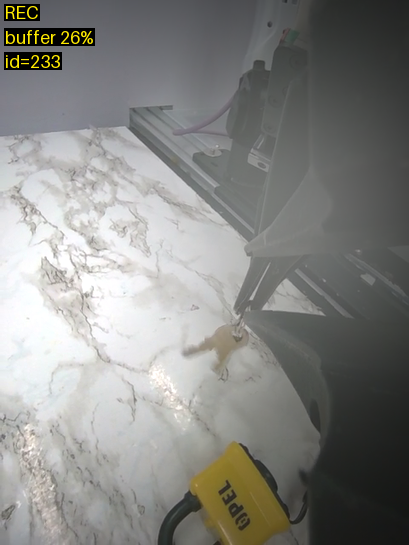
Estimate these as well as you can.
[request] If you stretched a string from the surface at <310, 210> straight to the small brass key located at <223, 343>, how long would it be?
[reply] 21.5cm
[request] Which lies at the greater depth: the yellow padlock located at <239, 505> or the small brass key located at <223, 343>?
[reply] the small brass key
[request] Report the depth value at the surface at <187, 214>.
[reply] 41.0cm
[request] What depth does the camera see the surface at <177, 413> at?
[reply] 22.8cm
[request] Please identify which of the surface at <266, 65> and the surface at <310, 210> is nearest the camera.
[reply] the surface at <310, 210>
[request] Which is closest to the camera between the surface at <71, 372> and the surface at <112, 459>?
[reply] the surface at <112, 459>
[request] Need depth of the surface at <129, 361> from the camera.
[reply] 25.2cm
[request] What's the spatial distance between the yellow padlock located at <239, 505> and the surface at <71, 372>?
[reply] 14.2cm
